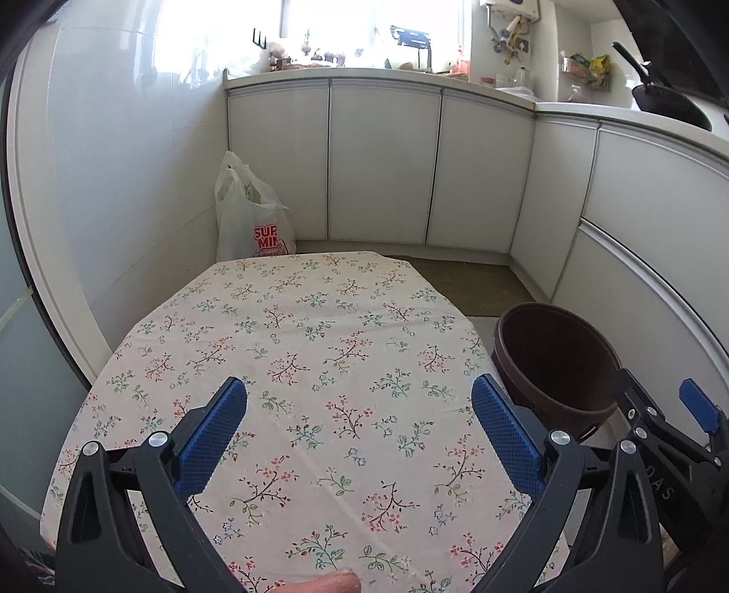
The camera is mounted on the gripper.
depth at the floral cloth at (319, 347) (cm)	39.3
distance from camera to the white plastic shopping bag at (248, 219) (cm)	86.5
pixel (491, 512) camera distance (cm)	19.9
range pixel (491, 512) to the bin at (554, 361) (cm)	39.3
the bin at (554, 361) depth estimate (cm)	47.0
pixel (131, 373) depth (cm)	31.1
line length pixel (197, 175) to the white plastic shopping bag at (248, 219) (cm)	24.3
depth difference (pixel (441, 241) farther than pixel (197, 175)) (cm)	39.5
